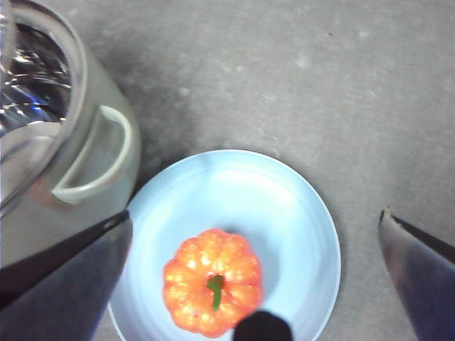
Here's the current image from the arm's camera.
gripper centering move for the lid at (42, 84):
21.2 centimeters left, 0.8 centimeters up.
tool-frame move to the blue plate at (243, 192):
1.3 centimeters left, 9.1 centimeters down, 19.5 centimeters forward.
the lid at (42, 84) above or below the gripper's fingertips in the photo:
Above.
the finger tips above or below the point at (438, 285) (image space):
Above.
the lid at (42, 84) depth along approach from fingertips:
23.7 centimeters.
